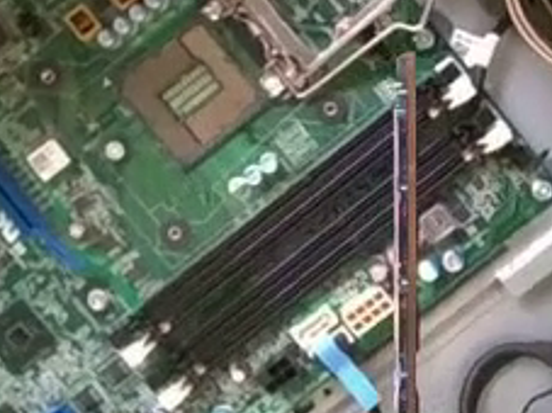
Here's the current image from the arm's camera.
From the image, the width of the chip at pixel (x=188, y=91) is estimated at 3.9 cm.
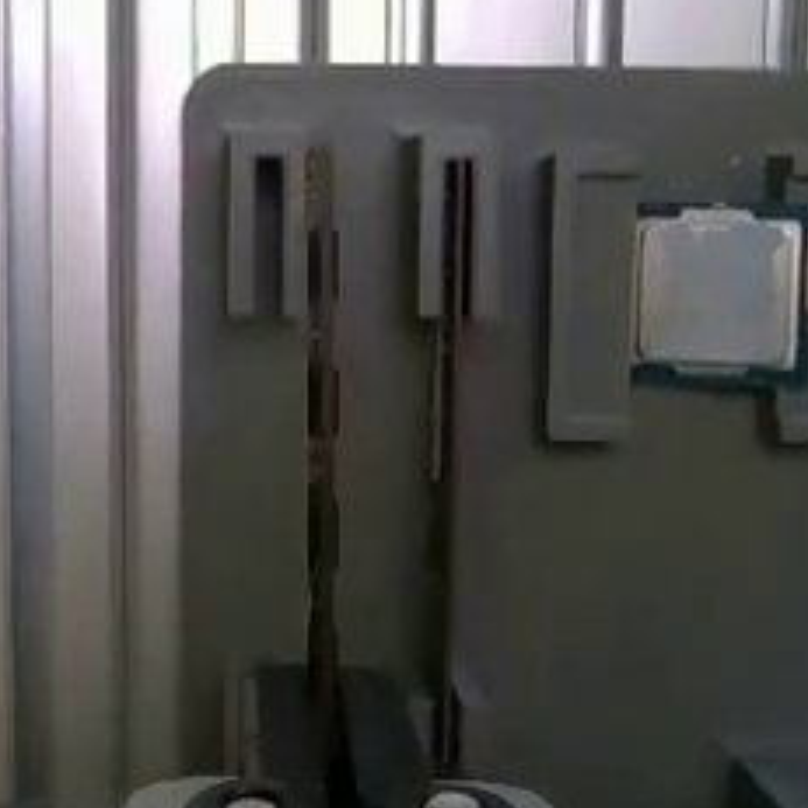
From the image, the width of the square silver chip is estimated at 3.1 cm.
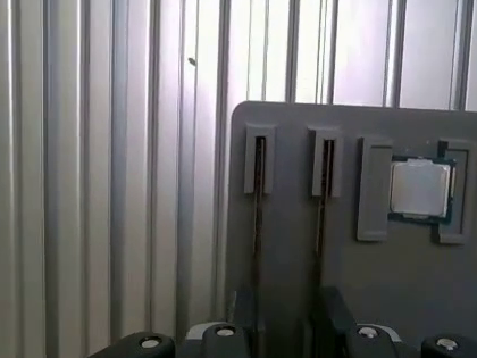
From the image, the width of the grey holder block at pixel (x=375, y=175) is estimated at 1.7 cm.
